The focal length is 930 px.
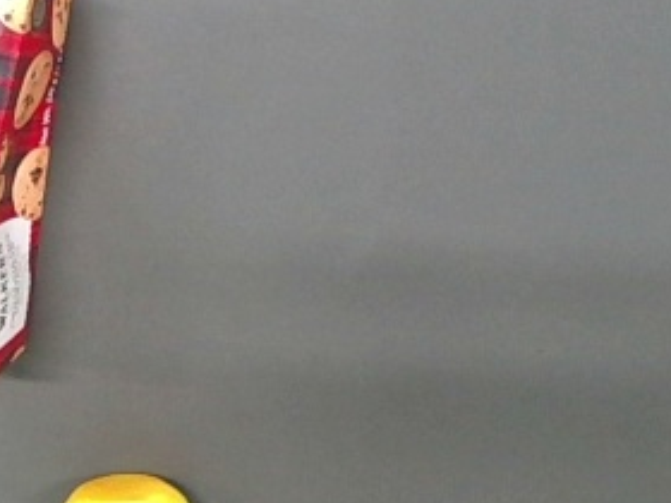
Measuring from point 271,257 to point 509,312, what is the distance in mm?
154

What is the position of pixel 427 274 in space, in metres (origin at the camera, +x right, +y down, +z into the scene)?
(0.056, 0.014, 0.589)

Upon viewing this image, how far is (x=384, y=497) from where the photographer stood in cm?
62.3

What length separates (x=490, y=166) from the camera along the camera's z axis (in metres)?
0.578

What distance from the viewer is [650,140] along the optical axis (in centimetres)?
58.6

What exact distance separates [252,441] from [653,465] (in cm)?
26.5

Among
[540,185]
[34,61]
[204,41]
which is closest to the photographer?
[34,61]

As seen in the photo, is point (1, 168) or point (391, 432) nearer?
point (1, 168)

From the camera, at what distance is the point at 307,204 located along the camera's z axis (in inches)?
22.41

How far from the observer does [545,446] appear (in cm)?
63.0

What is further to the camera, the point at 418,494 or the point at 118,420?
the point at 418,494

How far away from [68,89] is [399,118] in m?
0.198

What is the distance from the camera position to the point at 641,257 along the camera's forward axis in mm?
604

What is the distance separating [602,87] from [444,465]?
0.259m

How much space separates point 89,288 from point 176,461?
0.416 feet

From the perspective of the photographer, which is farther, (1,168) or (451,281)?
(451,281)

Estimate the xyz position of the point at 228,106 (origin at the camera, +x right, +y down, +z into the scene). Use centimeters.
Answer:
(-6.4, -8.6, 54.9)

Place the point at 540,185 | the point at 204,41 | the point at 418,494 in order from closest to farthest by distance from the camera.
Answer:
the point at 204,41
the point at 540,185
the point at 418,494

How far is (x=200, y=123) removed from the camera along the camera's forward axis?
54.9 centimetres

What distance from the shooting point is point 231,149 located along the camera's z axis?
0.555 metres

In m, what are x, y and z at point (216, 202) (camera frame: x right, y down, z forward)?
(-0.073, -0.030, 0.562)

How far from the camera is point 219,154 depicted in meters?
0.555

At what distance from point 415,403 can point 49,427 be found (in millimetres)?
235
